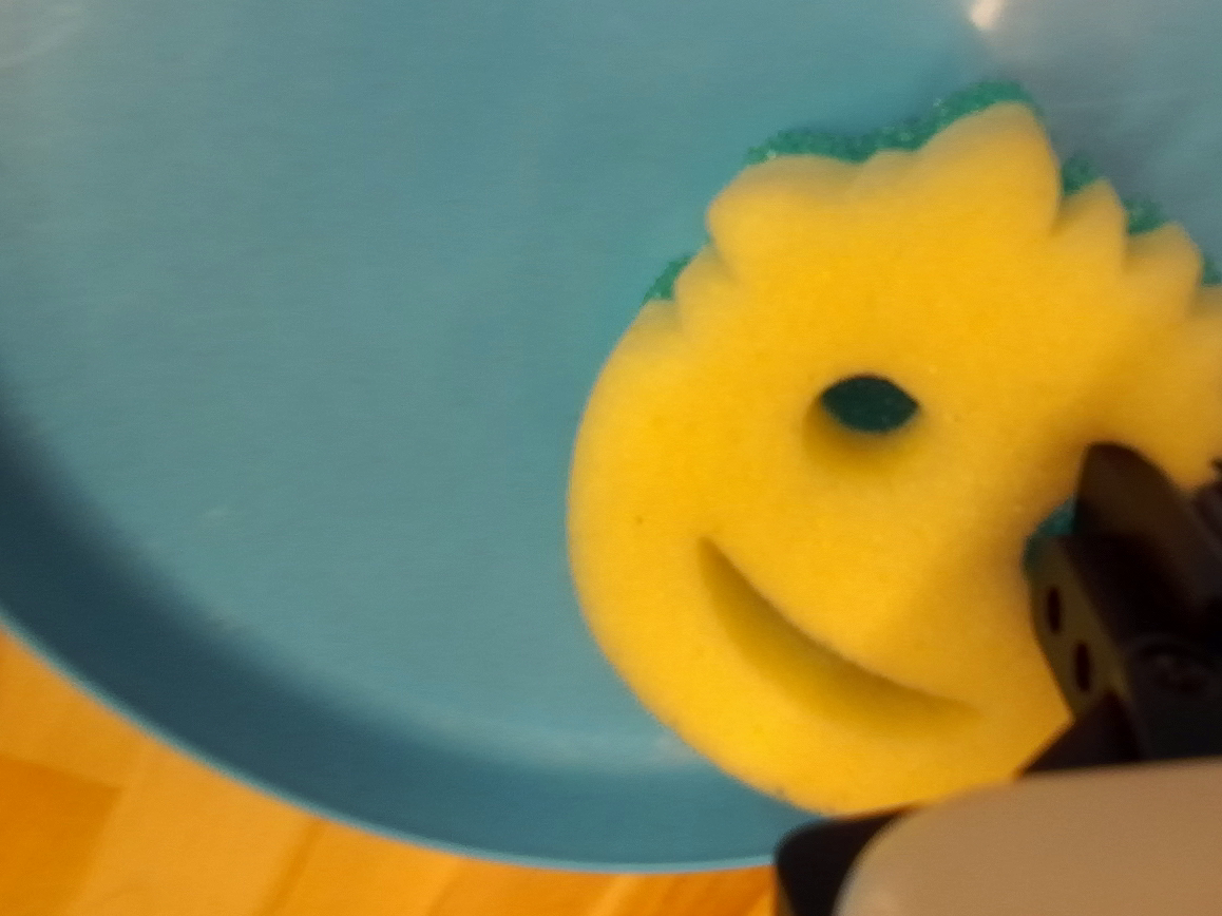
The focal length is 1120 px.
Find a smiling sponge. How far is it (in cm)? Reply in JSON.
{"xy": [918, 329], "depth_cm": 14.0}
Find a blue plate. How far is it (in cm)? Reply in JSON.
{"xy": [208, 246], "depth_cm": 17.0}
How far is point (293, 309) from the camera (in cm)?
17.7
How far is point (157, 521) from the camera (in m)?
0.194
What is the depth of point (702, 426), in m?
0.147
